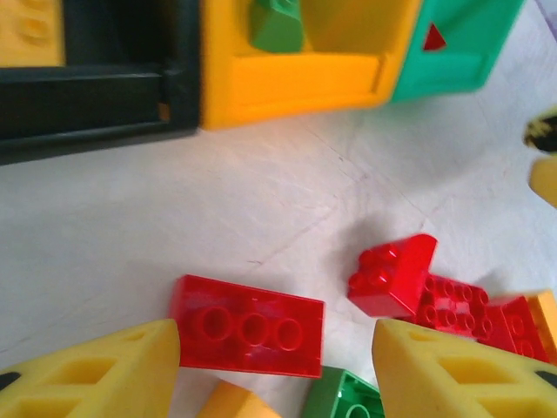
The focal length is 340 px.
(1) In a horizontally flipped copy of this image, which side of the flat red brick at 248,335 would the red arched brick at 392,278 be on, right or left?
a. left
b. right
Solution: a
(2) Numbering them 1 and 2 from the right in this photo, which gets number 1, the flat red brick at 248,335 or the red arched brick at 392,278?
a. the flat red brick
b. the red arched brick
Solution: b
